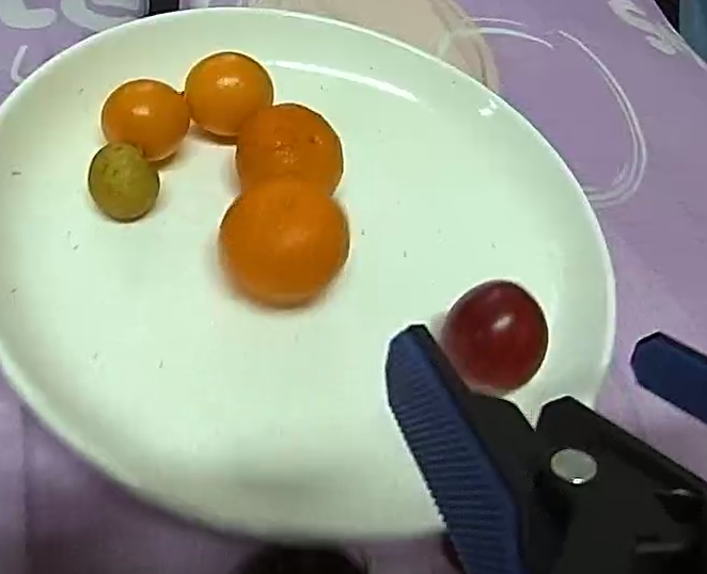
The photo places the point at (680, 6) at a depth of ninety-four centimetres.
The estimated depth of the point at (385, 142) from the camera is thirty-one centimetres.
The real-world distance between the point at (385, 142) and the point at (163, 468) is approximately nineteen centimetres.
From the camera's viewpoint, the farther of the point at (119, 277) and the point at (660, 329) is the point at (660, 329).
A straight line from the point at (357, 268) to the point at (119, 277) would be nine centimetres long.
